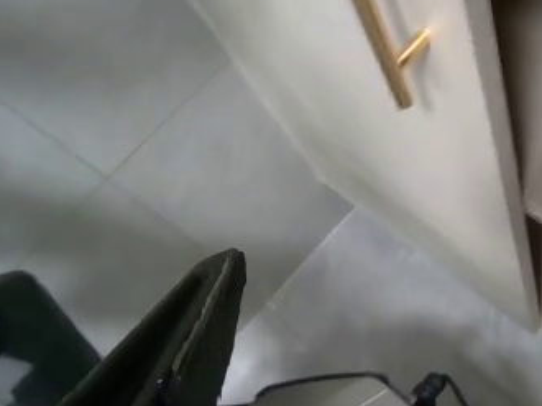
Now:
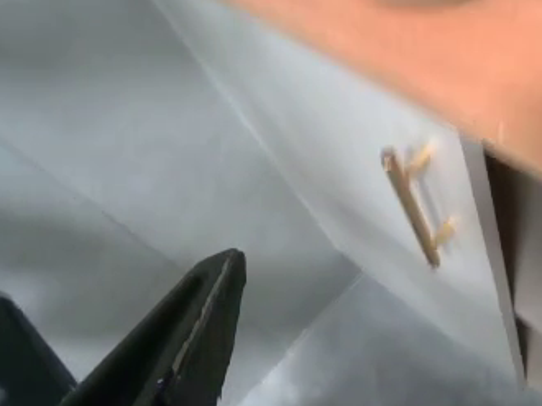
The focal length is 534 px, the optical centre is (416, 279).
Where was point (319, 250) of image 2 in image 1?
[295, 175]
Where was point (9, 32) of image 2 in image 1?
out of view
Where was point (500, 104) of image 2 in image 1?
out of view
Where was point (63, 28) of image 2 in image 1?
out of view
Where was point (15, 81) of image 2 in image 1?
out of view
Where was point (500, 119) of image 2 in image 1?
out of view
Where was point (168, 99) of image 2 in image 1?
out of view
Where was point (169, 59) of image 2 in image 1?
out of view
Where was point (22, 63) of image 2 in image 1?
out of view
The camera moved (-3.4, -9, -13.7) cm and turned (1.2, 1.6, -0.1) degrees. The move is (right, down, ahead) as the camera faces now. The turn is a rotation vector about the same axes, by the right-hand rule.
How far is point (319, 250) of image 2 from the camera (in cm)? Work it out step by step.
In image 1: (295, 175)
Lens distortion: small
Corrected for the turn = (295, 175) rotated by (-1.2, -1.6, 0.1) degrees = (280, 186)
Shift in y = 186 − 250 = -64 px
Pixels from centre = 186 − 279 = -93 px
Depth = (focal length × move down − pixels from centre × move ahead) ÷ shift = (534 × (-9) − (-93) × (-13.7)) ÷ (-64) = (-4806 − 1274.1) ÷ (-64) = -6080.1 ÷ (-64) = 95.0 cm
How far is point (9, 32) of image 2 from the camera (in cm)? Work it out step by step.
In image 1: out of view, so can't triangulate
Depth ≈ 47.1 cm
